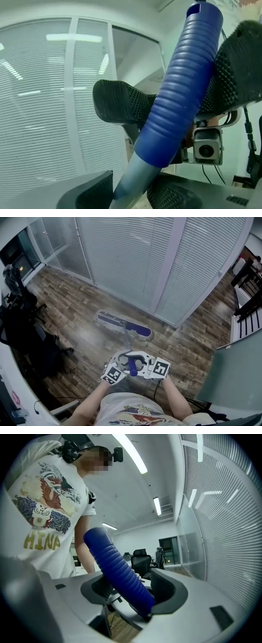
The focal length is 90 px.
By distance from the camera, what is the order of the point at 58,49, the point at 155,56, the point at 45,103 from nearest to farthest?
the point at 45,103
the point at 58,49
the point at 155,56

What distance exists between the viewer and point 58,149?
2.134 feet

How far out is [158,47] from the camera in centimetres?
170.7

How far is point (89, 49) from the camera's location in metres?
1.000

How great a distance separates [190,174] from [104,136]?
1.449 metres

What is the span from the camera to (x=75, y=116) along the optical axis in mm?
791

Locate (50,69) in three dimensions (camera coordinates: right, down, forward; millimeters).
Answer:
(-770, -381, 762)

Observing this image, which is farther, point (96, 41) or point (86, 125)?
point (96, 41)

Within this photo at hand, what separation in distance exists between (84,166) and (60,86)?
31.08 inches

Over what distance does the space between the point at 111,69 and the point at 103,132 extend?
0.706 meters

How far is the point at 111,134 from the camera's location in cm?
92.4

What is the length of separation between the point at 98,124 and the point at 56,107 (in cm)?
42.7

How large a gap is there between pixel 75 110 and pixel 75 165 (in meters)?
0.523

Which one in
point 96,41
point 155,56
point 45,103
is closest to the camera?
point 45,103

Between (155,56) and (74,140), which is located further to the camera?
(155,56)

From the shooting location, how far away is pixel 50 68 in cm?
76.3

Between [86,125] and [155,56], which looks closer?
[86,125]

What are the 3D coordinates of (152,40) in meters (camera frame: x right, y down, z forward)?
(0.394, -1.169, 1.621)

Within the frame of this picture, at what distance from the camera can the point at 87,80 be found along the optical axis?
0.921m

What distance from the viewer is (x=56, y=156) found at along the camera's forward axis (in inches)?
24.48

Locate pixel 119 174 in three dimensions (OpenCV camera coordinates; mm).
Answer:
(-131, 765, 850)

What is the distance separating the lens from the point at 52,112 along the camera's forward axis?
27.75 inches

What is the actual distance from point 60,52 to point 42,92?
45.9 centimetres
